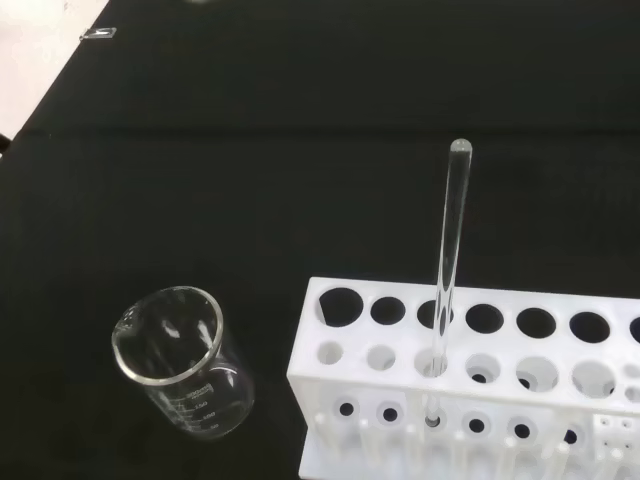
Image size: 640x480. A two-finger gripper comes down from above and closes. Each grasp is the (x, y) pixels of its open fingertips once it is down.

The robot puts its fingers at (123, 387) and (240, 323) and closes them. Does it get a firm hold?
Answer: Yes

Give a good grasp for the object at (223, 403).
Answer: [[120, 397], [241, 314]]

